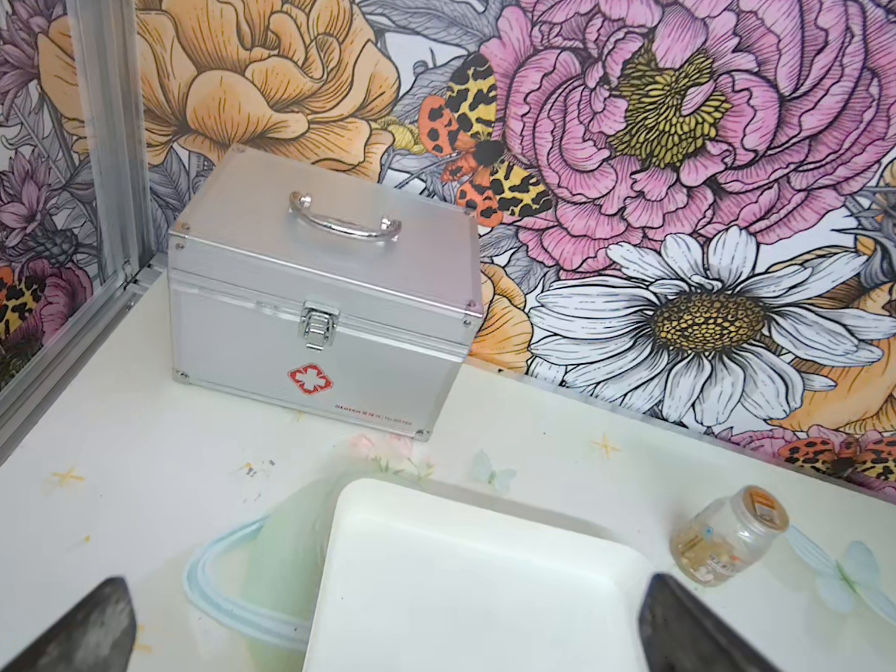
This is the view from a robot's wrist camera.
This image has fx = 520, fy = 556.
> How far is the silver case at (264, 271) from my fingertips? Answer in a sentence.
From the end effector fingertips to the silver case it is 33.4cm.
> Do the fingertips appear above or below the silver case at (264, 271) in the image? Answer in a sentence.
In the image, the fingertips are below the silver case at (264, 271).
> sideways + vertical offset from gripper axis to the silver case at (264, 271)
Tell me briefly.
You'd move 10.2cm left and 6.4cm down.
